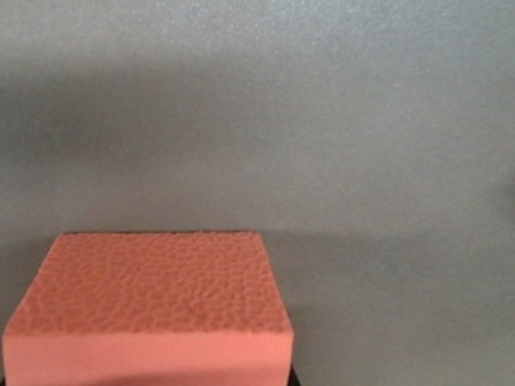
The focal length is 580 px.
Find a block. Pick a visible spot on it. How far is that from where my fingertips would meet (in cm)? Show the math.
Where the fingertips would meet: pixel (155, 362), depth ≈ 16.4 cm
Block: pixel (148, 343), depth ≈ 11.8 cm
Ahead = object depth - fingertip depth = 11.8 - 16.4 = -4.6 cm
Right of the fingertips ≈ 0.2 cm
Down from the fingertips ≈ -2.1 cm
Distance = √(ahead² + right² + down²) = √((-4.6)² + 0.2² + (-2.1)²) = 5.1 cm
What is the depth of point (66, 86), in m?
0.16
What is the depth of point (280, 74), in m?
0.16
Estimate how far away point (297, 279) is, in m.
0.18
